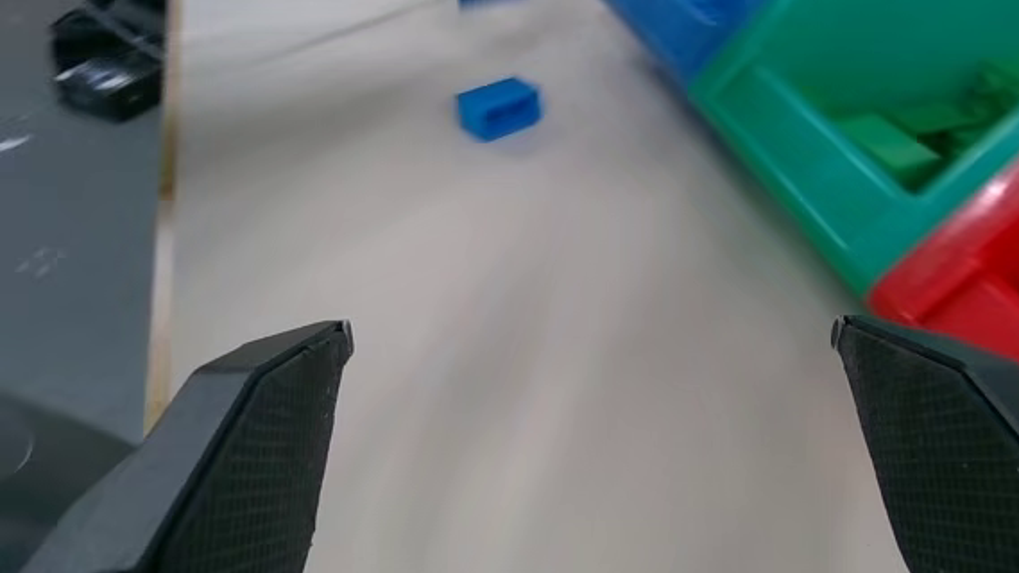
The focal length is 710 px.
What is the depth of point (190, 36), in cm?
36.8
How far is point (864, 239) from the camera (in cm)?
20.9
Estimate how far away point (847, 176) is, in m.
0.219
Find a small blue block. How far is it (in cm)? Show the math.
Pixel: (498, 108)
Edge pixels: (461, 121), (538, 97)
Apparent size = √((538 − 461)² + (121 − 97)²) = 81 px
Real size ≈ 3.4 cm
Depth = focal length × real size / apparent size = 710 × 3.4 / 81 = 29.8 cm
